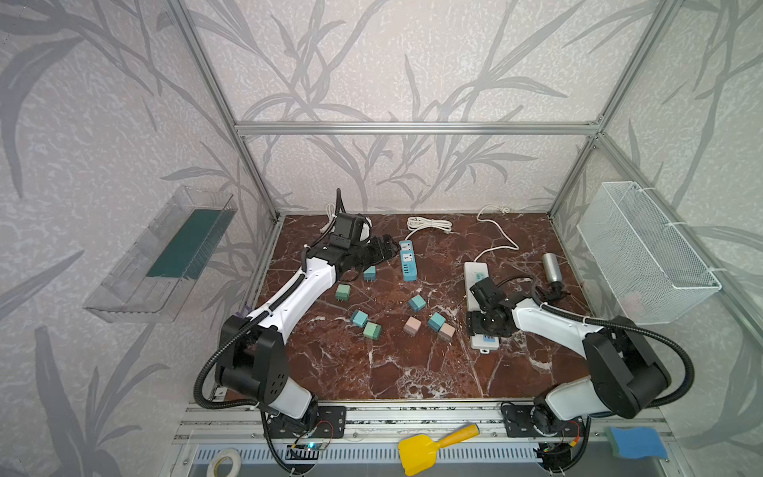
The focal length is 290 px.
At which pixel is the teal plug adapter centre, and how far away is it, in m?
(417, 302), 0.959 m
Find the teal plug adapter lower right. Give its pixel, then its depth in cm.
(437, 320), 91.8 cm
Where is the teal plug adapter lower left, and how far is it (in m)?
(360, 318), 0.925 m
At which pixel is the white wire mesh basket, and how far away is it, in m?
(657, 275), 0.632 m
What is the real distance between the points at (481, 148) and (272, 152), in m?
0.761
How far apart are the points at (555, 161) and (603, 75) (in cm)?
30.8
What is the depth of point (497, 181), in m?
1.174
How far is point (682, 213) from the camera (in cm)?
71.8
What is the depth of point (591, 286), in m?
1.065
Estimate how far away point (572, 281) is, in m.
1.044
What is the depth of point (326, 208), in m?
1.246
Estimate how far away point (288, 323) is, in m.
0.482
